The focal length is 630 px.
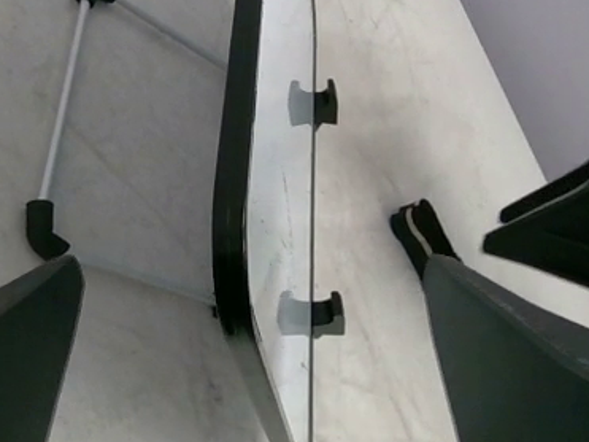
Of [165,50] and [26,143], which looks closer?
[26,143]

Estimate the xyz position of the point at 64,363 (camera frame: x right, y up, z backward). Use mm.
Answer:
(-52, -32, -140)

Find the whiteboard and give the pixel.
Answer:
[291, 46]

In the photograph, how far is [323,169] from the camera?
0.42m

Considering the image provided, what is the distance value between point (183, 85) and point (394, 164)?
22.1cm

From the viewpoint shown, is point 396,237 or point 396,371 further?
point 396,237

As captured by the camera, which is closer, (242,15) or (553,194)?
(242,15)

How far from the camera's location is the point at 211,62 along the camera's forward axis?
37.1 cm

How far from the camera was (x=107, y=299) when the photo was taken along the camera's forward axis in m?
0.26

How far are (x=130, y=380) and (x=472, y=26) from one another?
0.74 meters

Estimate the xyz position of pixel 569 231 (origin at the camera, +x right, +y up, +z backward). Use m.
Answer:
(0.165, -0.006, -0.384)

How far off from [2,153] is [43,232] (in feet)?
0.12

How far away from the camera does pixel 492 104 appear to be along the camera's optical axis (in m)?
0.78

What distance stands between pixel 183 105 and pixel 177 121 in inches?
0.55

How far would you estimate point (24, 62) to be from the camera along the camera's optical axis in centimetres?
26.8

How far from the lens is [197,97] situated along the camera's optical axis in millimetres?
349

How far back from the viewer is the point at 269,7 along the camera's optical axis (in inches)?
5.53

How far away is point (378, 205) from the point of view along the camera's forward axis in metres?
0.47
